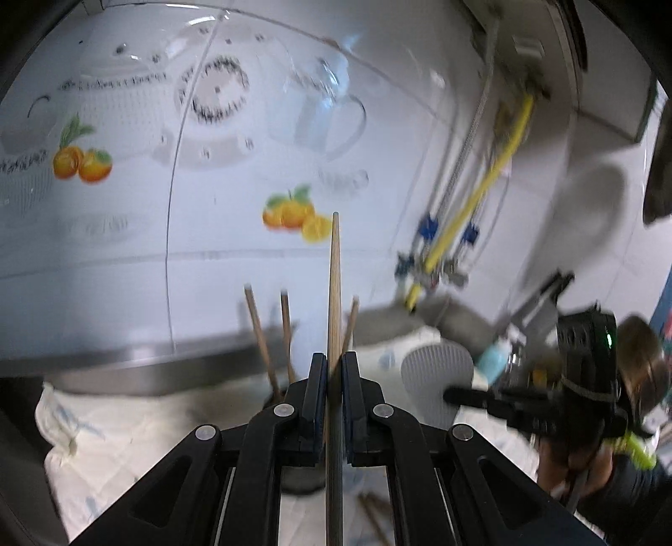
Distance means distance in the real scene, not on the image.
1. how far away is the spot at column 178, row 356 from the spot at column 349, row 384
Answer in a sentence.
The distance is about 245 mm.
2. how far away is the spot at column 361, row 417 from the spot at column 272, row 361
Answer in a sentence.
The distance is about 295 mm.
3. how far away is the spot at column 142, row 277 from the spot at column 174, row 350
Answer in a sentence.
The distance is about 94 mm.
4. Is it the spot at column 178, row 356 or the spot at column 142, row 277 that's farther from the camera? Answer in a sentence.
The spot at column 178, row 356 sits farther back.
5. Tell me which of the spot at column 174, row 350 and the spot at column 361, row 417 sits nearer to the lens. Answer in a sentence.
It looks like the spot at column 361, row 417 is nearer.
